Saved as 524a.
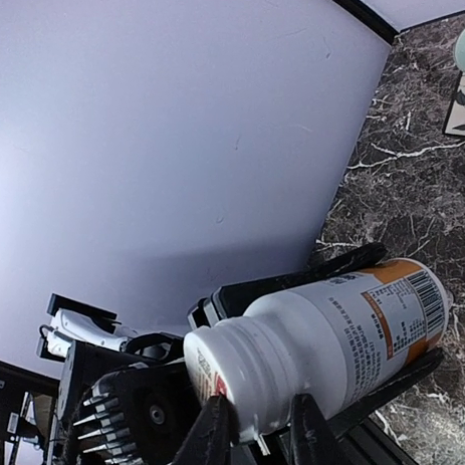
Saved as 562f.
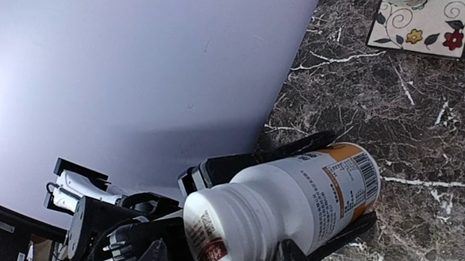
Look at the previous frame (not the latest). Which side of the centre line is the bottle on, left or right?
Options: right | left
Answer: right
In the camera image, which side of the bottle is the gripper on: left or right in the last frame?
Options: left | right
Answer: left
